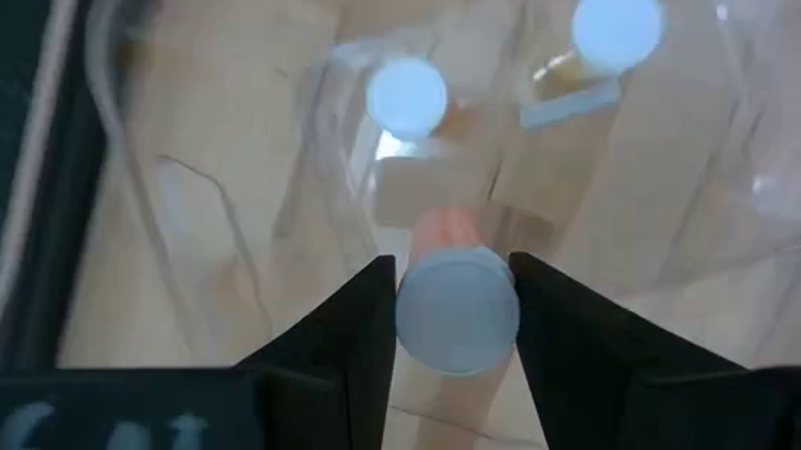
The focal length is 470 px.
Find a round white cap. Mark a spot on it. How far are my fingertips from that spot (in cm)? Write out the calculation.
Where the fingertips would meet: pixel (451, 275), depth ≈ 11.0 cm
Round white cap: pixel (617, 22), depth ≈ 14.5 cm
Forward = object depth - fingertip depth = 14.5 - 11.0 = 3.5 cm
Right of the fingertips ≈ 5.5 cm
Down from the fingertips ≈ -7.2 cm
Straight-line distance = √(forward² + right² + down²) = √(3.5² + 5.5² + (-7.2)²) = 9.7 cm
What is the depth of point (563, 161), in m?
0.213
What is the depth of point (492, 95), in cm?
21.4
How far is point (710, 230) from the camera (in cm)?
20.8
